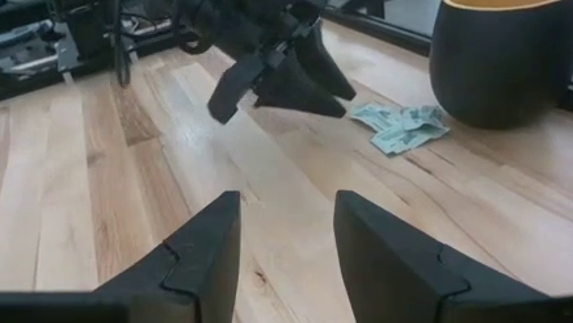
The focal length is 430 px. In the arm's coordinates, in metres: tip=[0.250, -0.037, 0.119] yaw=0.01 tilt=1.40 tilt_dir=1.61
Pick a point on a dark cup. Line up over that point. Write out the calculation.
Dark cup: pixel (504, 51)
Going straight down, the gripper lands: below the image
Offset right in the image ≈ 0.167 m
Offset up in the image ≈ 0.208 m
Image right, in the arm's axes = (cos(yaw), sin(yaw)) = (cos(0.01), sin(0.01)) = (1.000, 0.010)
Image up, in the arm's axes = (-sin(yaw), cos(yaw)) = (-0.010, 1.000)
Move = offset right * image right + offset up * image up = 0.167 * (1.000, 0.010) + 0.208 * (-0.010, 1.000) = (0.165, 0.210) m
Goal = tip + move = (0.250, -0.037) + (0.165, 0.210) = (0.415, 0.173) m
Distance to move = sqrt(0.165^2 + 0.210^2) = 0.267 m
Lined up to begin with (within 0.02 m)? 0.267 >= 0.02, so no
